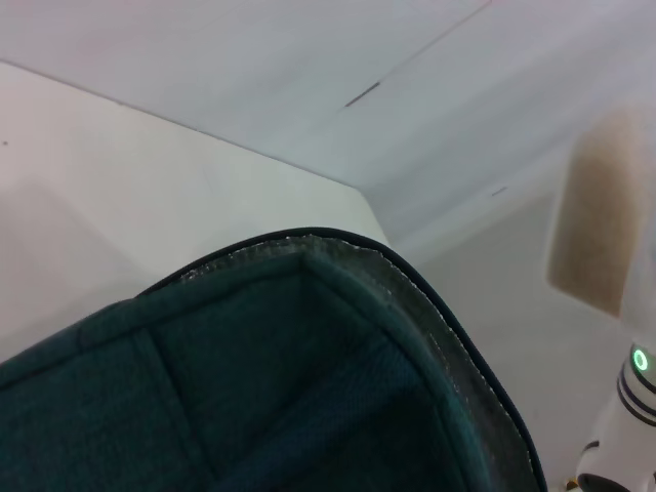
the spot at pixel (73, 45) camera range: 42.1 cm
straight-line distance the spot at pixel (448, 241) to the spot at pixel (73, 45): 125.1 cm
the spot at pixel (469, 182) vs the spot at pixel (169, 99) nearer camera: The spot at pixel (169, 99)
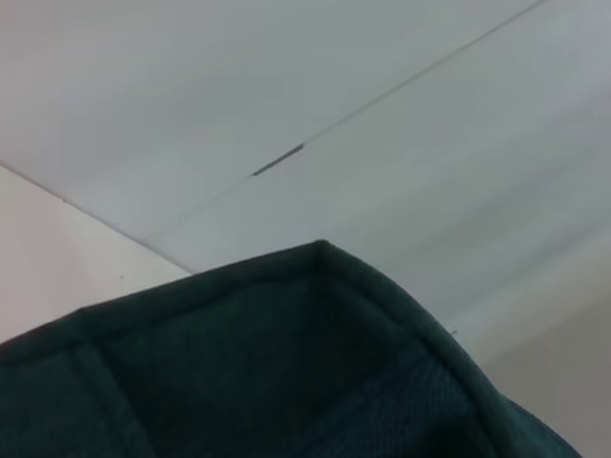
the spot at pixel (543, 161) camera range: 93.6 cm
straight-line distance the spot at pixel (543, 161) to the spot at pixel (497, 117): 15.4 cm
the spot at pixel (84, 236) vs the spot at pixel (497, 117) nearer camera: The spot at pixel (84, 236)
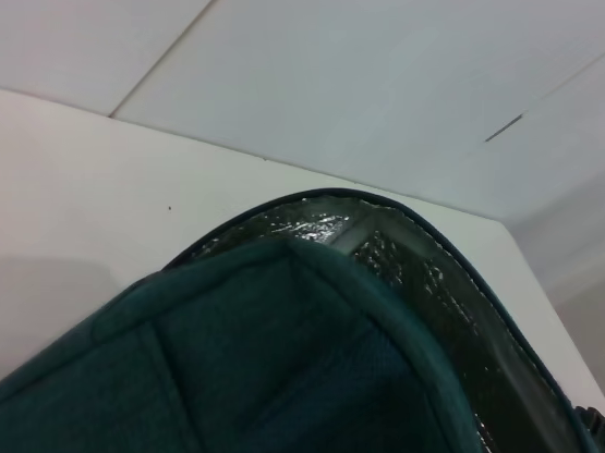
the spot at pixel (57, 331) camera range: 33.0 cm
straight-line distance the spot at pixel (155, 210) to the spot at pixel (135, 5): 12.7 cm
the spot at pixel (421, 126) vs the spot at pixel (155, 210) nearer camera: The spot at pixel (155, 210)
